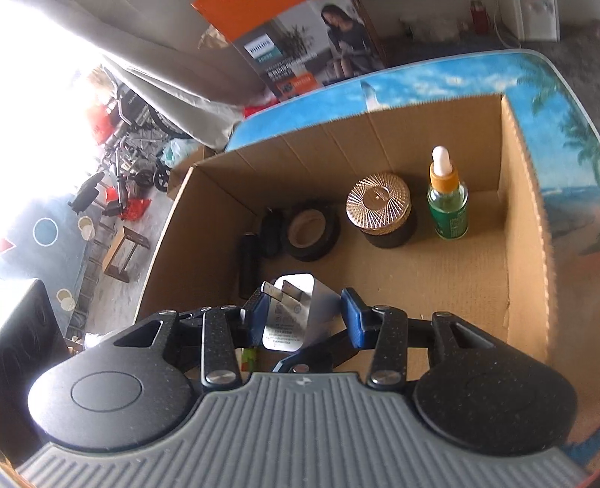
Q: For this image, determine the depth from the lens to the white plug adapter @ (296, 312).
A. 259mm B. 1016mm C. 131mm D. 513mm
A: C
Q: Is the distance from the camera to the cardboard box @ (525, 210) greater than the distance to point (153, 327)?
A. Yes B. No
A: A
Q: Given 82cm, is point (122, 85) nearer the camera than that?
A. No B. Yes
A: A
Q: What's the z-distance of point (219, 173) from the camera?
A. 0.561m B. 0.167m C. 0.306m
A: C
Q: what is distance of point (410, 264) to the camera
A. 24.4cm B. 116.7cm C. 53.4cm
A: A
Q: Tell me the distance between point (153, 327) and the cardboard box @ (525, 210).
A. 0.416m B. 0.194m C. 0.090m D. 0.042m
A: B
